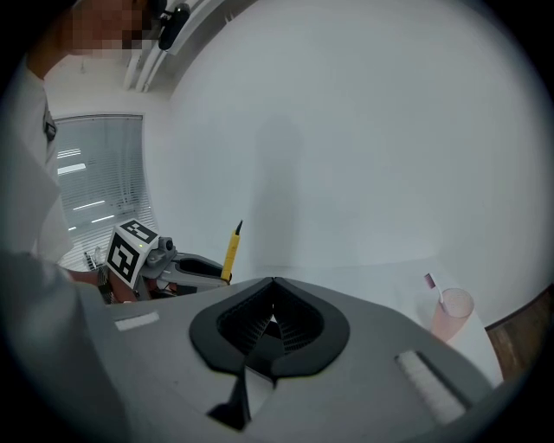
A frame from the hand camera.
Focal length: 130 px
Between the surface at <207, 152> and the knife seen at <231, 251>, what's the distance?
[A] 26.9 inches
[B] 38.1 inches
[A] 26.9 inches
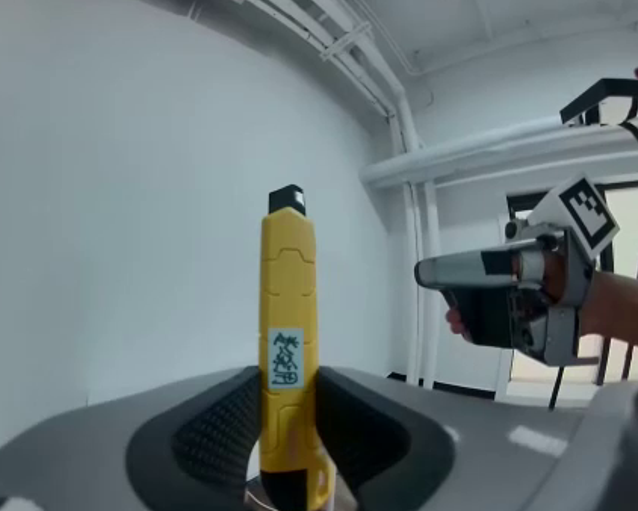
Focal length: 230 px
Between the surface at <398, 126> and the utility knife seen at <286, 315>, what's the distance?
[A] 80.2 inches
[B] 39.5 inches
[A] 80.2 inches
